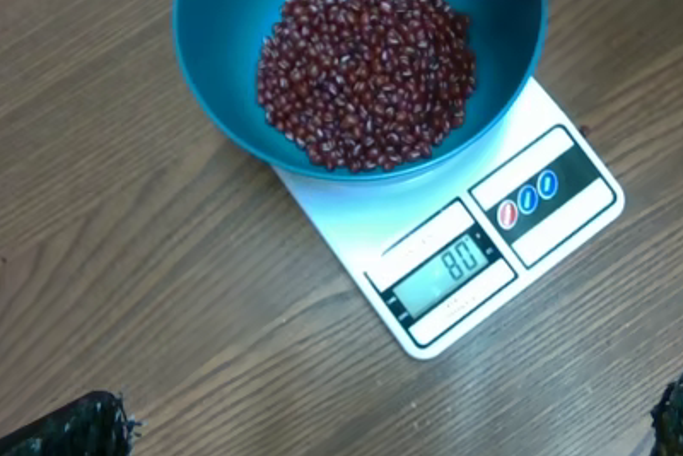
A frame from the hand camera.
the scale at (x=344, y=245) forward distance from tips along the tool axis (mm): 200
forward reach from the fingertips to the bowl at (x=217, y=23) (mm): 222
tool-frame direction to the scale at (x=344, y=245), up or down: down
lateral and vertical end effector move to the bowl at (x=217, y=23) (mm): left: 89, up: 43
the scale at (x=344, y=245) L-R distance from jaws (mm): left: 29
